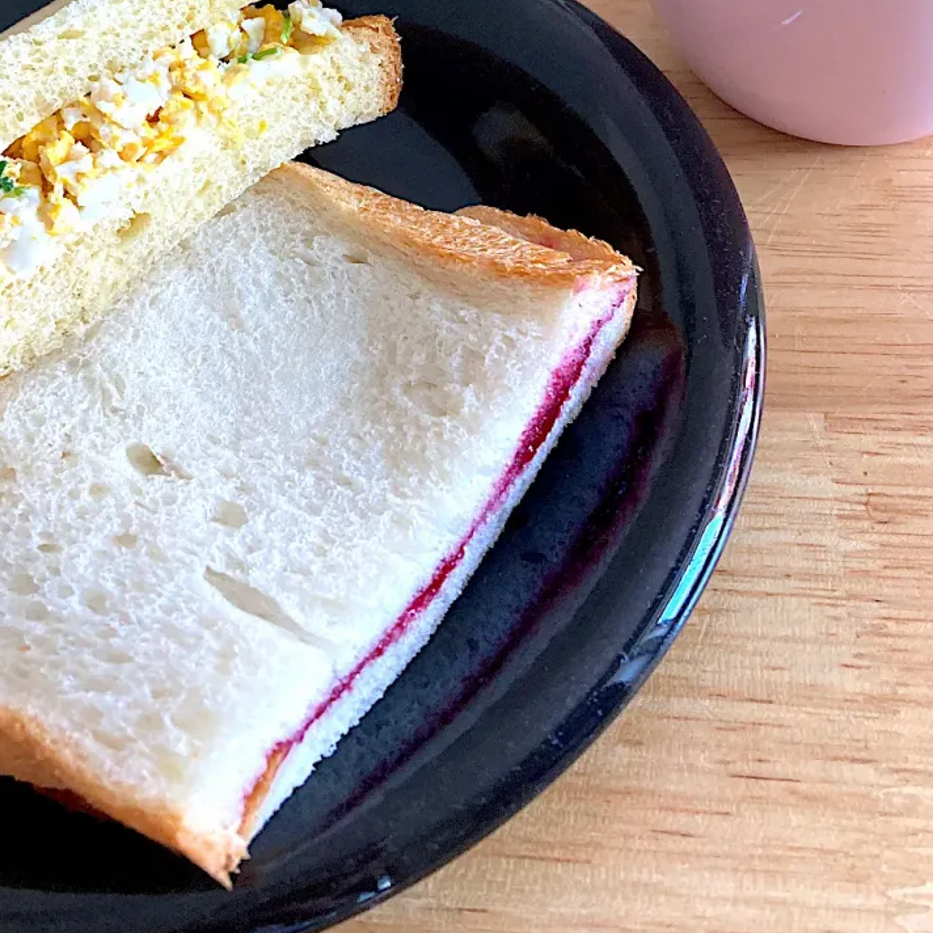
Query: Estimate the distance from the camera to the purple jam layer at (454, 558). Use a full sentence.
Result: The camera is separated from the purple jam layer at (454, 558) by 312 mm.
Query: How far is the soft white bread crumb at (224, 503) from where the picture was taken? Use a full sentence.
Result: From the lens, the soft white bread crumb at (224, 503) is about 322 mm away.
